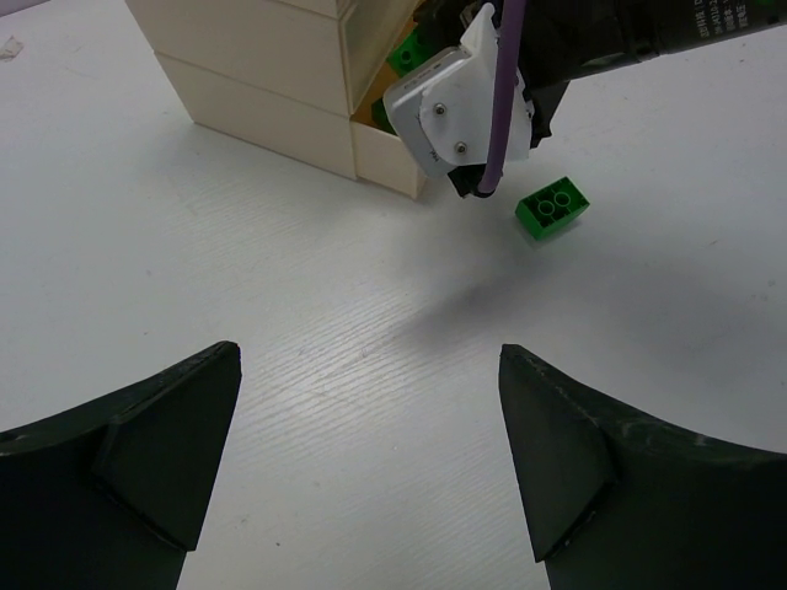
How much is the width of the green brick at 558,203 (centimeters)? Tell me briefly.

A grasp on the green brick at 558,203 requires a jaw opening of about 3.5 centimetres.

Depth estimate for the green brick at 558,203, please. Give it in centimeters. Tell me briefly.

Seen from the camera, the green brick at 558,203 lies at a depth of 39.9 centimetres.

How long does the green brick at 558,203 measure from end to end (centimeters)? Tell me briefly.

Tip to tip, the green brick at 558,203 measures about 5.3 centimetres.

